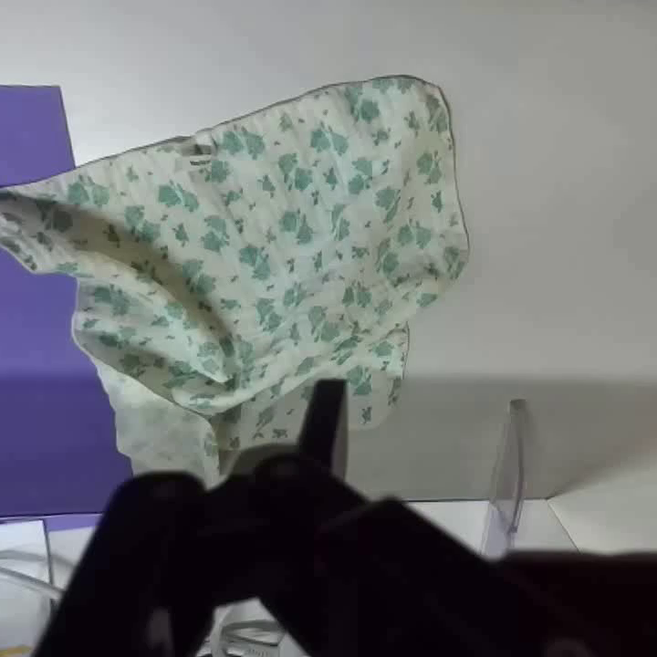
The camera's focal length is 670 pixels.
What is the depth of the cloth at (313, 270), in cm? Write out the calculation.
Real span: about 27.8 cm
Edges: (77, 344), (465, 223)
Span in pixels = sqrt((465 - 77)^2 + (344 - 223)^2) = 406 px
Depth = focal length * real span / span in pixels = 670 * 27.8 / 406 = 45.9 cm
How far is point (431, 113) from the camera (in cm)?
43.6
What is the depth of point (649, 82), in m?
0.47
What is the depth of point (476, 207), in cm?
48.2
